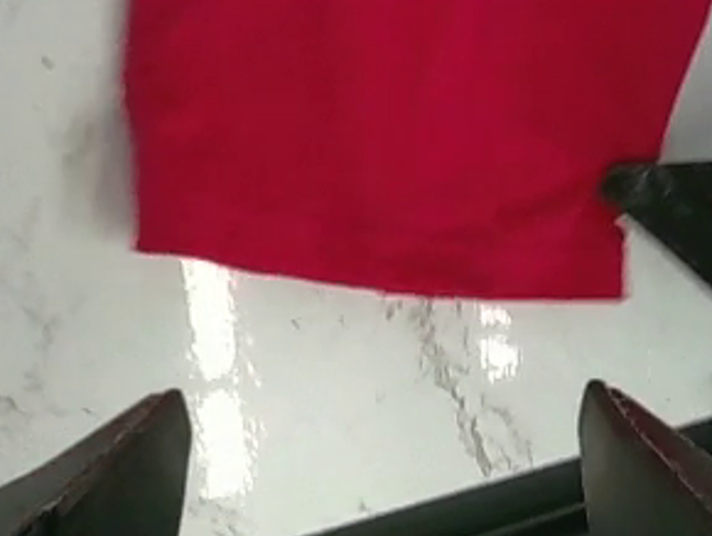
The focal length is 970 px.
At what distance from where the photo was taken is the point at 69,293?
287mm

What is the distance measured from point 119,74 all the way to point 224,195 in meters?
0.047

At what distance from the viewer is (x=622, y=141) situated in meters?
0.359

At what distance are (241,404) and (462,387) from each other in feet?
0.288

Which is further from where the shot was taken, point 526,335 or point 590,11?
point 526,335

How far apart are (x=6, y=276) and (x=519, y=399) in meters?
0.196

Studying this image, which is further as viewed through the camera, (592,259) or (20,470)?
(592,259)

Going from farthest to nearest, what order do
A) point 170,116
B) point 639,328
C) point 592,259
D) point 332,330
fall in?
point 639,328
point 592,259
point 332,330
point 170,116

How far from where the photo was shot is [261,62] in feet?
0.952

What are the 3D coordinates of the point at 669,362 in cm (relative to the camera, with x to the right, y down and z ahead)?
(13.4, 4.1, 40.8)

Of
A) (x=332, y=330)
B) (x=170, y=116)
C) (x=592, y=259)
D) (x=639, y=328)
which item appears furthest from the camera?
(x=639, y=328)

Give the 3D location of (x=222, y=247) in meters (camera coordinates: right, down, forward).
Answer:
(-0.041, -0.006, 0.301)

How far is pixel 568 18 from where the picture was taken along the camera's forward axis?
1.093 ft

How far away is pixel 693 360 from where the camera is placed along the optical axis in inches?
16.32

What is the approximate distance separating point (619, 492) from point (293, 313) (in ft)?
0.687

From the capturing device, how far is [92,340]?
294mm

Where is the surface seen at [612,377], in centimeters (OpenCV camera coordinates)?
(10.7, 4.5, 39.5)

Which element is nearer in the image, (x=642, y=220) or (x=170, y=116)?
(x=170, y=116)

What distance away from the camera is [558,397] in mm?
384

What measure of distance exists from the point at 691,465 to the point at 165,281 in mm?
219

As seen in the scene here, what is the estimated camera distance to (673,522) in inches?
3.82

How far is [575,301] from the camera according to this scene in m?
0.364

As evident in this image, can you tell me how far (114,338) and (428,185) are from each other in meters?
0.112
